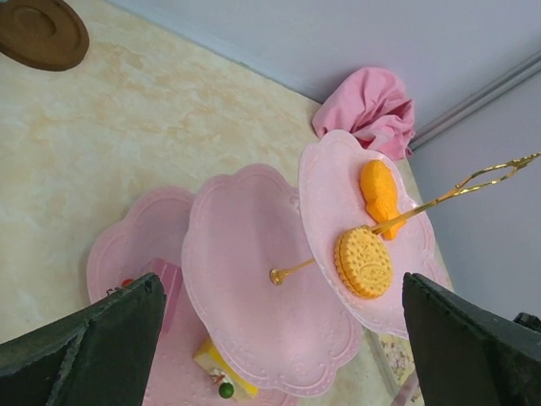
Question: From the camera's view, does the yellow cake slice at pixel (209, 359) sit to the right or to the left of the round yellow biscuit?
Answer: Left

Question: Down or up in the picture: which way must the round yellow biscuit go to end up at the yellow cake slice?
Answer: Down

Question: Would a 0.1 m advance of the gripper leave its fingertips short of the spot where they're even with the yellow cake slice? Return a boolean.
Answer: False

